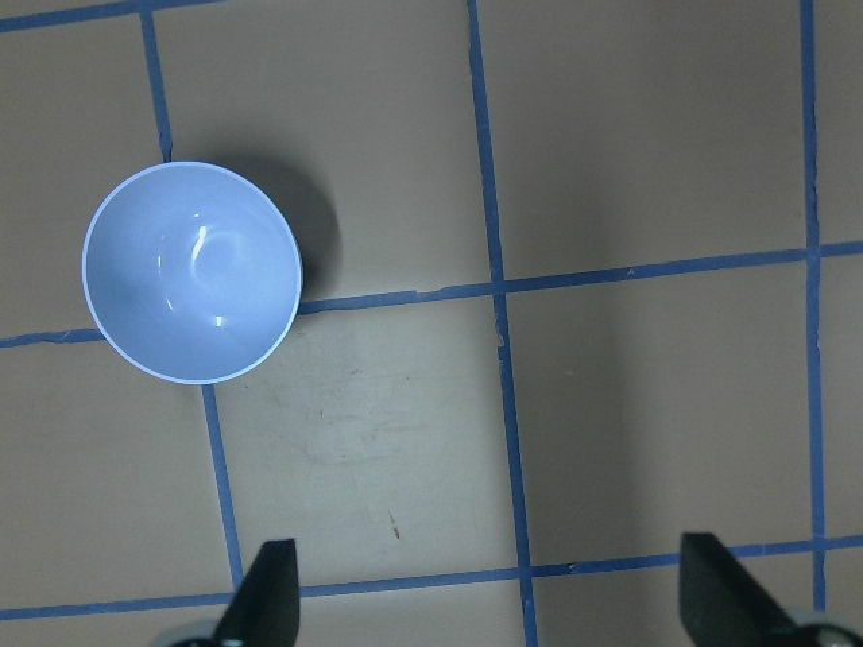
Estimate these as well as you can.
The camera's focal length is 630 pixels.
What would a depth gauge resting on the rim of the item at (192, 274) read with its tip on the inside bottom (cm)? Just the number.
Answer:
6.2
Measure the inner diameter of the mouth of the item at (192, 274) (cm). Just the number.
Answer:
14.1
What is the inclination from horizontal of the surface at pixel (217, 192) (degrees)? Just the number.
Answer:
63
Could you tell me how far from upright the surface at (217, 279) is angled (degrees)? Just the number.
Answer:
88
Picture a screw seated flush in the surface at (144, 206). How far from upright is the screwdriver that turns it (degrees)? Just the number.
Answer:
69
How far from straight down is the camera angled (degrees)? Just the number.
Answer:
8
